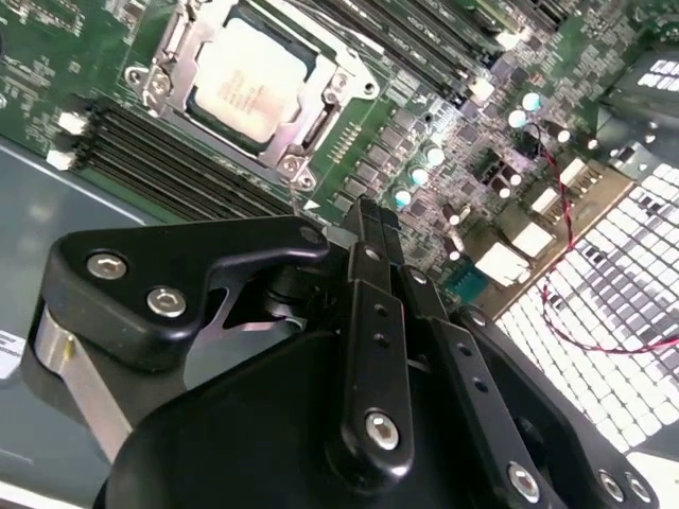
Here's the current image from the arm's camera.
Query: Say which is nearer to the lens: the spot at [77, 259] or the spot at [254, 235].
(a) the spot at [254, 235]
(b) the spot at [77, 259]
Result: b
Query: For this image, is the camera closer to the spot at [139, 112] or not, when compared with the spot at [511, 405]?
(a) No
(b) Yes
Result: a
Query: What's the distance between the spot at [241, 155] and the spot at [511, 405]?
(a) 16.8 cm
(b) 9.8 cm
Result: a
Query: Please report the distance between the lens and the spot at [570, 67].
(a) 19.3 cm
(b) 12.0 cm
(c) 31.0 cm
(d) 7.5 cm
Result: a
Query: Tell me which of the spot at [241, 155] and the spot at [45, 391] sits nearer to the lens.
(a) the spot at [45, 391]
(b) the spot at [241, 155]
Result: a
